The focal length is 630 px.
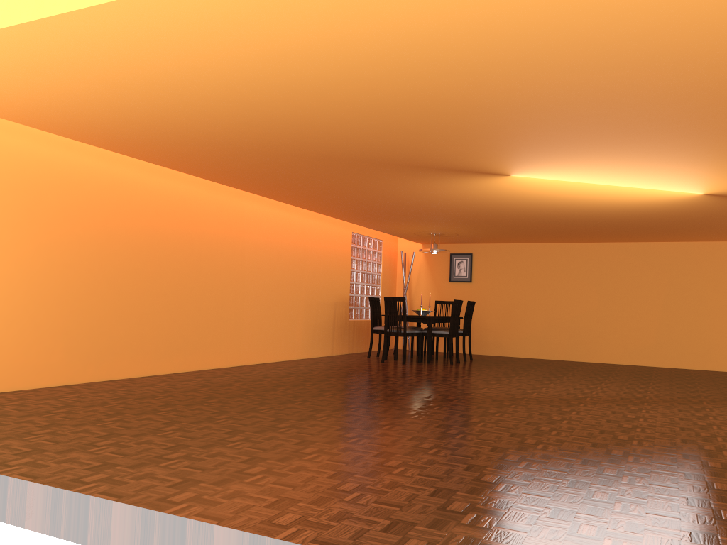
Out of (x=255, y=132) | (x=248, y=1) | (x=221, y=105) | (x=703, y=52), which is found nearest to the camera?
(x=248, y=1)

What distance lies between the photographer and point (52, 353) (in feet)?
15.0

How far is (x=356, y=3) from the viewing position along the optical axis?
2179 millimetres

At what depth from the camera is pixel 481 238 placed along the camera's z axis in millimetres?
9101

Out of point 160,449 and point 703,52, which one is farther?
point 160,449

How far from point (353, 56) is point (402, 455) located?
1765 millimetres

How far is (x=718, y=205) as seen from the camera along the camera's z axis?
574 centimetres

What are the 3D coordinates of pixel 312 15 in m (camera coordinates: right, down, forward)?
(-0.18, -0.93, 2.28)

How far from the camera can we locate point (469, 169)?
4658 millimetres

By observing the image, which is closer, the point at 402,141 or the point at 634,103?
the point at 634,103

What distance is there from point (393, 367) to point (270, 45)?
5.01m

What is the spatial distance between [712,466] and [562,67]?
1.92 metres

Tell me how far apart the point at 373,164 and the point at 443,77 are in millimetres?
1801

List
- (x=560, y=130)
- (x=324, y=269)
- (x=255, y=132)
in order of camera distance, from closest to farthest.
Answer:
(x=560, y=130) < (x=255, y=132) < (x=324, y=269)

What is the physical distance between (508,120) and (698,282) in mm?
6289

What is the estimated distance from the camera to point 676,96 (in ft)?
9.71

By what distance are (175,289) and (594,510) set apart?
173 inches

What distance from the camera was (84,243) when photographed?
483 cm

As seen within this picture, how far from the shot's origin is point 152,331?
5.47 meters

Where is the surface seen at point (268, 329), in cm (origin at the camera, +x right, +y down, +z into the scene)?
(-106, 64, 706)

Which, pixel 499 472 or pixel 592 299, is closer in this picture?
pixel 499 472

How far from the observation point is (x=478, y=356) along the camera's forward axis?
9273 mm

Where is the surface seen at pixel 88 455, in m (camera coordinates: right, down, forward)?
(-1.16, 0.77, 2.65)
